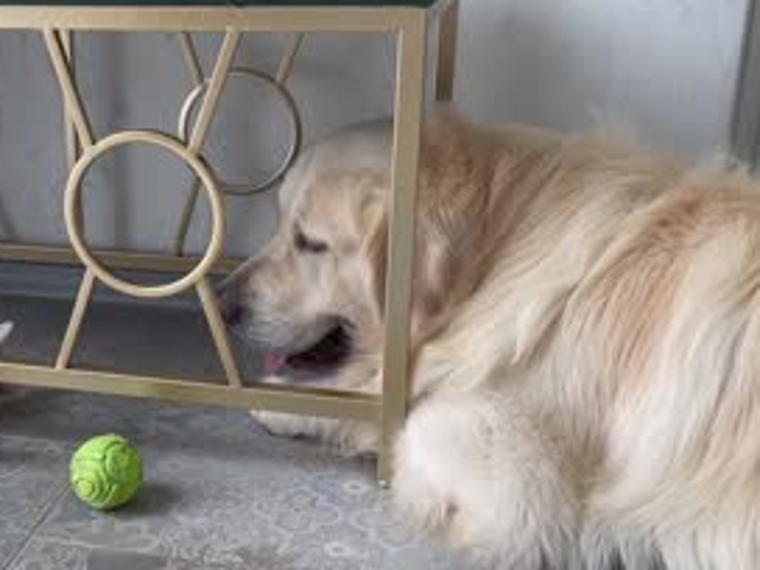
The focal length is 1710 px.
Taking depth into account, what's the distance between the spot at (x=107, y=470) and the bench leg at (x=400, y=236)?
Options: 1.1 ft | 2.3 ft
1.1 ft
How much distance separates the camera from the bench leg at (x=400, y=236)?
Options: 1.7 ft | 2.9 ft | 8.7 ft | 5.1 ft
5.1 ft
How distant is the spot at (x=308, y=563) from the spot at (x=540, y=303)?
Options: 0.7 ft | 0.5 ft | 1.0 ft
1.0 ft
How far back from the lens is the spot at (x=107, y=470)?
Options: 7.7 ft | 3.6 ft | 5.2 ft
5.2 ft
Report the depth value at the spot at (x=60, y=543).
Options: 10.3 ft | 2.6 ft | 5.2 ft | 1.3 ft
5.2 ft
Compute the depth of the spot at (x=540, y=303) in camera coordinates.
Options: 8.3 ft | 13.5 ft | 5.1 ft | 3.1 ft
5.1 ft
